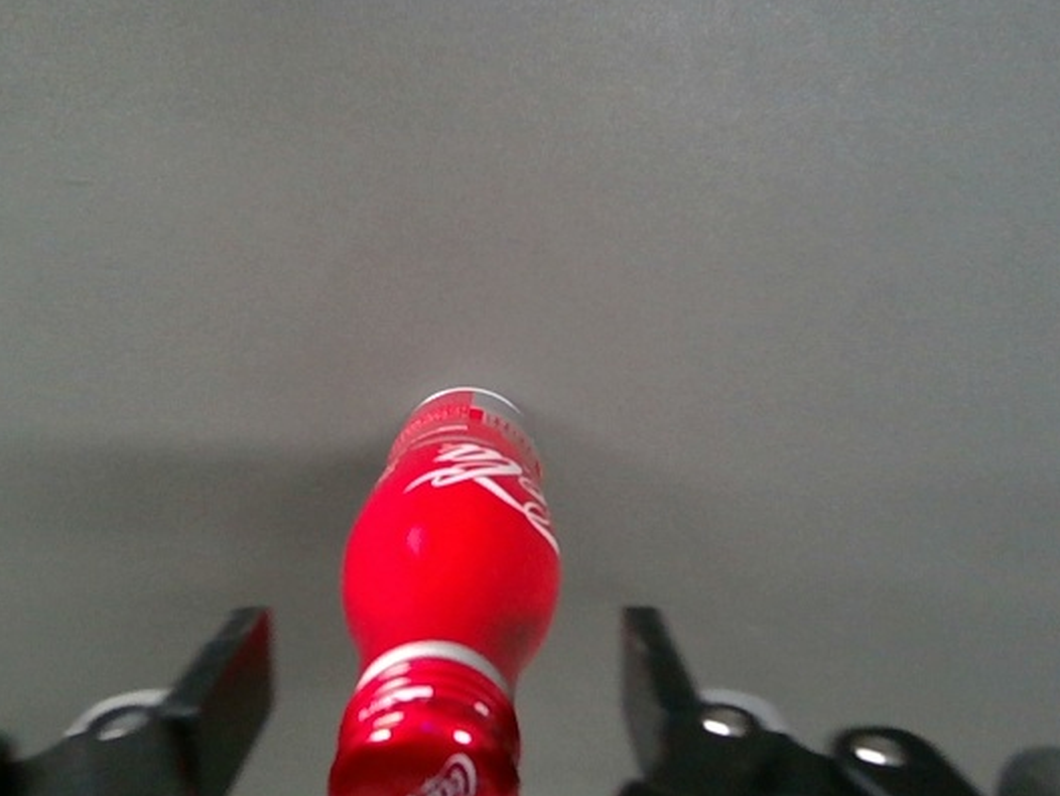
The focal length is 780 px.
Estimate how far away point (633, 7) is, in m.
0.27
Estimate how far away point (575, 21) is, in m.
0.27
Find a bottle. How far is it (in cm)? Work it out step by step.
Position in the image: (450, 573)
Opposite edges: (348, 615), (547, 628)
Size in the image = sqrt((547 - 348)^2 + (628 - 615)^2) = 199 px
True size: about 3.8 cm
Depth = focal length * true size / size in the image = 780 * 3.8 / 199 = 14.9 cm
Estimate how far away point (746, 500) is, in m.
0.29
